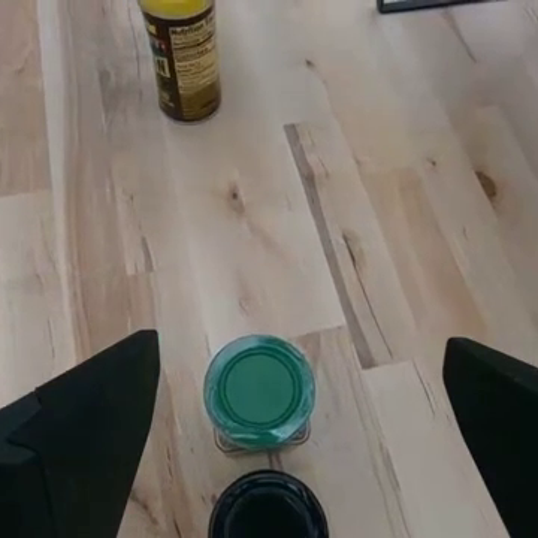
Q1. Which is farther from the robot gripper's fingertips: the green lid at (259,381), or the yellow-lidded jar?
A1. the yellow-lidded jar

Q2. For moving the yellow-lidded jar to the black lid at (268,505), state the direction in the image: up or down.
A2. down

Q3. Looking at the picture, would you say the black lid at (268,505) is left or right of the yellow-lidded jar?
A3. right

